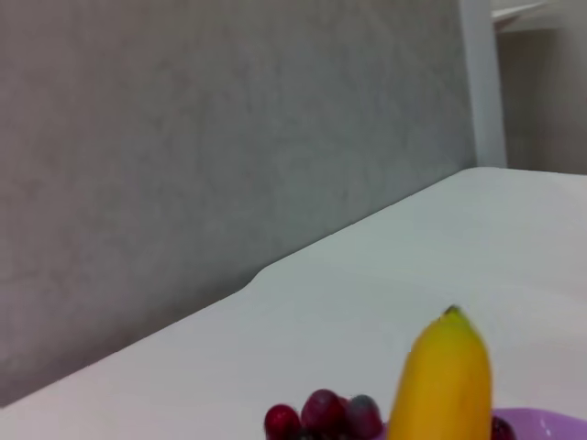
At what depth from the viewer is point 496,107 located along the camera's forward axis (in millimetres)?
823

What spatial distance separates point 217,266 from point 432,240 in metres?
0.23

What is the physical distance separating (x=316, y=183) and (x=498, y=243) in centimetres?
21.3

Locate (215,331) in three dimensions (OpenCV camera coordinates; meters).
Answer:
(-0.066, 0.101, 0.516)

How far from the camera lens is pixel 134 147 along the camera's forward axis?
52.9 cm

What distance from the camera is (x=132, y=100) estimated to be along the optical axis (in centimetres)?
52.2

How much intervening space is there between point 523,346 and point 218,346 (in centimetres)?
24.7

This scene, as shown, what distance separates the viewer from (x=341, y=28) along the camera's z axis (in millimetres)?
650

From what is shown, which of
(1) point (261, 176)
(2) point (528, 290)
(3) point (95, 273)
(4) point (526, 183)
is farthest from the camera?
(4) point (526, 183)

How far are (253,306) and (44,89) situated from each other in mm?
270

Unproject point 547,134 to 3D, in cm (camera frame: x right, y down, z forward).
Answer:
(77.8, -26.5, 169.0)

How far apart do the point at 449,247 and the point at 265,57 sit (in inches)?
10.98

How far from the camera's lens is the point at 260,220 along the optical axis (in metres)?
0.62

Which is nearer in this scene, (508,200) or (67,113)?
(67,113)

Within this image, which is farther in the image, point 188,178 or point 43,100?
point 188,178

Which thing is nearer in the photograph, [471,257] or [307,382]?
[307,382]

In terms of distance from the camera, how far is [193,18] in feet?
1.79

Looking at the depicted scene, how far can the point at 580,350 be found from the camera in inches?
15.15

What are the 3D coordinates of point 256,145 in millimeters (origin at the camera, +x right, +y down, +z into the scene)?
(-34, -84, 607)

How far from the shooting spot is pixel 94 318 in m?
0.53

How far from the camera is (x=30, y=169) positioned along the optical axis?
1.572 ft

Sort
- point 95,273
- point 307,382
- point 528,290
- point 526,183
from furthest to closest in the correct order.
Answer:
point 526,183
point 95,273
point 528,290
point 307,382

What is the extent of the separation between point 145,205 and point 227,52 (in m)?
0.18
